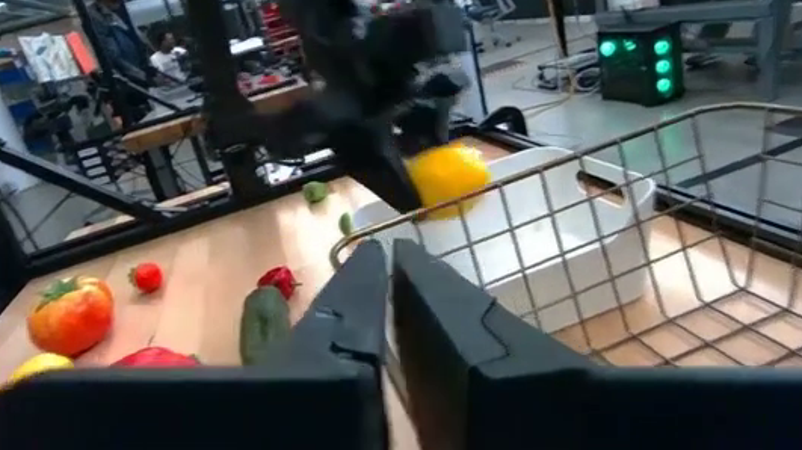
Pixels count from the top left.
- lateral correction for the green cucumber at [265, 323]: Left: 0.069 metres.
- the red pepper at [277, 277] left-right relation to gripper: Left.
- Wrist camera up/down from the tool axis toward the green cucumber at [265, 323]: Down.
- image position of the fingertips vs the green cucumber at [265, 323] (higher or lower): Higher.
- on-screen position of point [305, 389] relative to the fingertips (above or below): Below.
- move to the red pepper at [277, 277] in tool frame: Left: 0.071 metres / down: 0.201 metres / forward: 0.314 metres.
